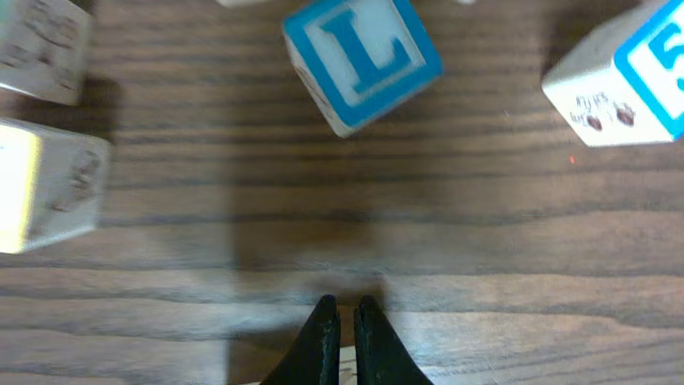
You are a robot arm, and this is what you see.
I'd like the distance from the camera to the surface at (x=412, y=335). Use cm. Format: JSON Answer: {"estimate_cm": 12.4}
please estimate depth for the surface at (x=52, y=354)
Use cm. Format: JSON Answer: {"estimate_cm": 11.4}
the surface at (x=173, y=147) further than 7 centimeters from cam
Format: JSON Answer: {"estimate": true}
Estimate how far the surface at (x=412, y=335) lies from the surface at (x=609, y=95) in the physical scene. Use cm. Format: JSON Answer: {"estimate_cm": 9.8}
